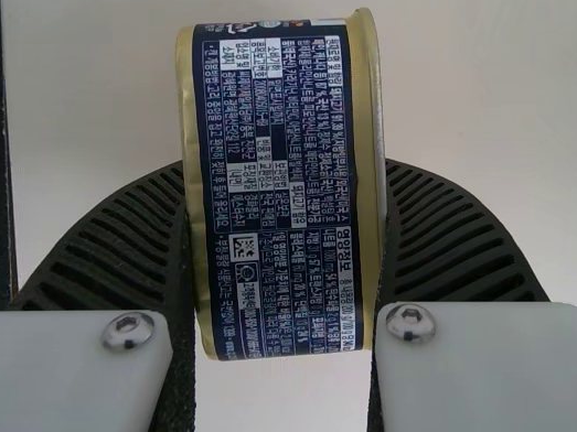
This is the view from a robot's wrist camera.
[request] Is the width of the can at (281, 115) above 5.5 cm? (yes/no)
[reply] No
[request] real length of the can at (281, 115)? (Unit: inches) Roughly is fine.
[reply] 3
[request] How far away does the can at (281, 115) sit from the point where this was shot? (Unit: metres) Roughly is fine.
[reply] 0.10
